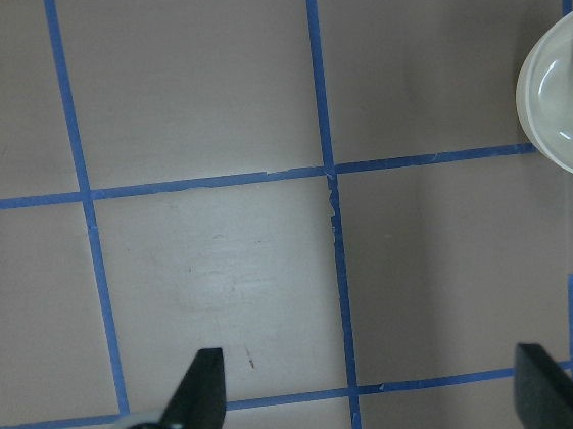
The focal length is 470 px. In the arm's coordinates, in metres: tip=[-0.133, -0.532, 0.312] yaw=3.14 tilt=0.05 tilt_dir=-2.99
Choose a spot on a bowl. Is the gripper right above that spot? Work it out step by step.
Bowl: at (559, 123)
Spot straight below the gripper: (329, 210)
Offset right in the image ~ 0.227 m
Offset up in the image ~ 0.080 m
Image right, in the arm's axes = (cos(yaw), sin(yaw)) = (cos(3.14), sin(3.14)) = (-1.000, 0.002)
Image up, in the arm's axes = (-sin(yaw), cos(yaw)) = (-0.002, -1.000)
Move = offset right * image right + offset up * image up = 0.227 * (-1.000, 0.002) + 0.080 * (-0.002, -1.000) = (-0.227, -0.080) m
Goal = tip + move = (-0.133, -0.532) + (-0.227, -0.080) = (-0.360, -0.612) m
Length of the move = sqrt((-0.227)**2 + (-0.080)**2) = 0.241 m
Lined up (within 0.02 m)? 0.241 >= 0.02, so no
